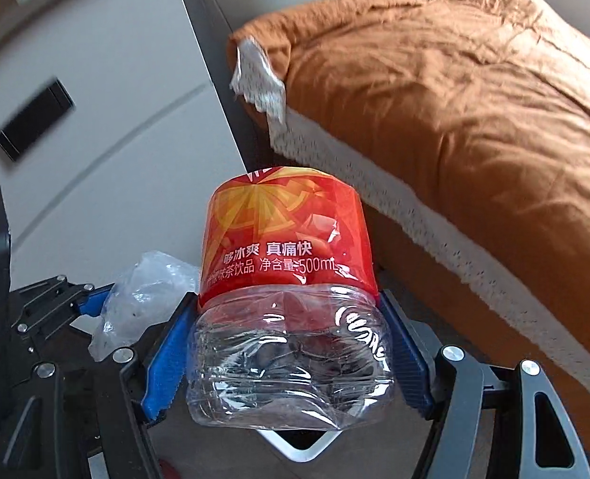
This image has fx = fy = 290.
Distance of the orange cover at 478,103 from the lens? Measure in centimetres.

That's 33.2 cm.

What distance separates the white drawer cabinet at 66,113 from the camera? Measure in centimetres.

Approximately 16.9 cm.

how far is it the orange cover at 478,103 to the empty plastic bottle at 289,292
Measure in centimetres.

Just about 42.4 cm.

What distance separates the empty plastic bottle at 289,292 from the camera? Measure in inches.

The camera is 3.4 in from the empty plastic bottle at 289,292.

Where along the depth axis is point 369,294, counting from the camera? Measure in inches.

3.7 in or so.

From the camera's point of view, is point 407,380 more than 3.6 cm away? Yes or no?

yes

